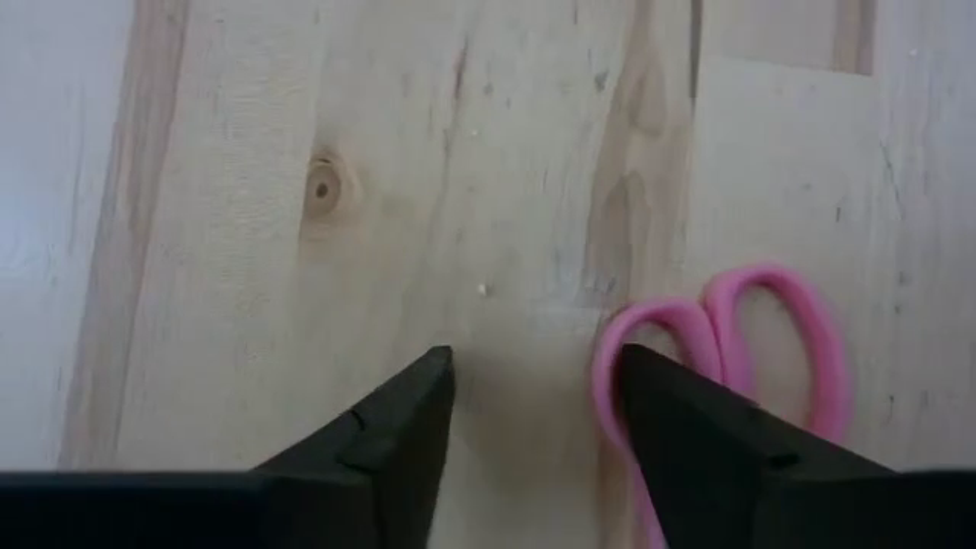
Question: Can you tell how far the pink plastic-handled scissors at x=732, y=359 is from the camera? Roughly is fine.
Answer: 106 mm

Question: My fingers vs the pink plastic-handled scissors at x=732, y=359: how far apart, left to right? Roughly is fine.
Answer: Right: 42 mm

